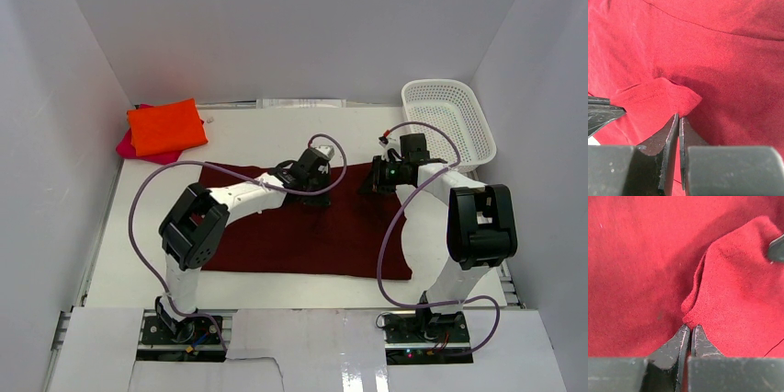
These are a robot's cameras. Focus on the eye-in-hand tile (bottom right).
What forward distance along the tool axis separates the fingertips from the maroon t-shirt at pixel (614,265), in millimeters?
About 45mm along the axis.
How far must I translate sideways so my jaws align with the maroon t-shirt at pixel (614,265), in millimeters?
About 68mm left.
